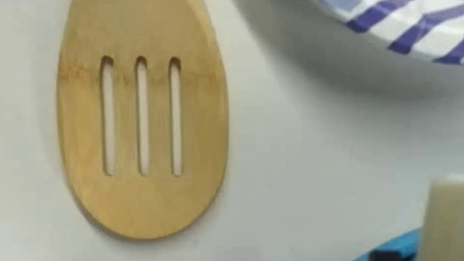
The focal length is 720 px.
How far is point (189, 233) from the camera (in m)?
0.26
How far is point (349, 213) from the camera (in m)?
0.26
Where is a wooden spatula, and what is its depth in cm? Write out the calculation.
Location: (141, 36)
Endpoints: (60, 59), (220, 59)
Span in pixels = 220 - 60 = 160 px
True span ≈ 5.5 cm
Depth = focal length · true span / span in pixels = 720 · 5.5 / 160 = 24.8 cm
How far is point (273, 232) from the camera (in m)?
0.26
